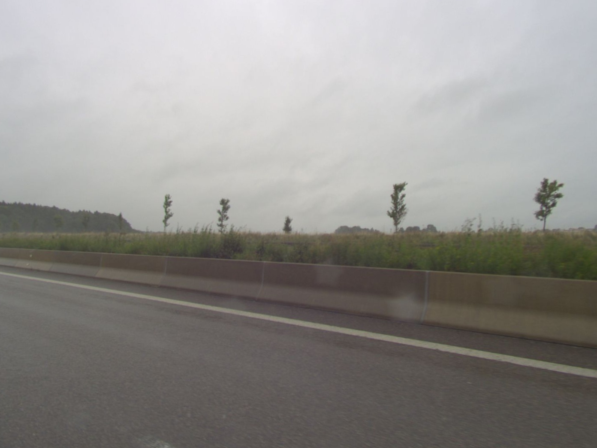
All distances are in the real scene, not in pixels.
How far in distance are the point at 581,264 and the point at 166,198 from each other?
166ft

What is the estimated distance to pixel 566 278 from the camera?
6.18 metres

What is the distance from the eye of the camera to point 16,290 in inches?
423

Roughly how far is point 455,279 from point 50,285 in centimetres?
1094

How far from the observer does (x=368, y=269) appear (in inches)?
299

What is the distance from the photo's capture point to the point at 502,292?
6.25 meters

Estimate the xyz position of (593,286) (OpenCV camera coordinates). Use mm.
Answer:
(3702, 762, 5633)

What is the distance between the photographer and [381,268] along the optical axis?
7.90 m

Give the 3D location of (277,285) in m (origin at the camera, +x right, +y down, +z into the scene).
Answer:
(-0.43, 1.20, 8.66)

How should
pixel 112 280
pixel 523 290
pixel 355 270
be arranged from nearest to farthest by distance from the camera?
pixel 523 290, pixel 355 270, pixel 112 280

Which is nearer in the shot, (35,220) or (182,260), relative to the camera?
(182,260)

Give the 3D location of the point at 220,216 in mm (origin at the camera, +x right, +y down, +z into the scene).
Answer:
(-8522, -817, 45904)

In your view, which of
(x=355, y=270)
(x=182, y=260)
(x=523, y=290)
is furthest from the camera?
(x=182, y=260)

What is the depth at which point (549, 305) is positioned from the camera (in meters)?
5.89

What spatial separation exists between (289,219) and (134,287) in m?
29.8

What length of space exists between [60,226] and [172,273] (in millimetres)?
69728

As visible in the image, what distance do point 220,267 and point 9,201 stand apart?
21.0 ft

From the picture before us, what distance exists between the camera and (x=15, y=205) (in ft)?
11.7

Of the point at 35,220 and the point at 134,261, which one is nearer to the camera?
the point at 134,261

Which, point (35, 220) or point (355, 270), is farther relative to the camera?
point (35, 220)

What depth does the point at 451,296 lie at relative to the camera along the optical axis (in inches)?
260

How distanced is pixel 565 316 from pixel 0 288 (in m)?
13.1

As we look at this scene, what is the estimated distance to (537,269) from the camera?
6424mm
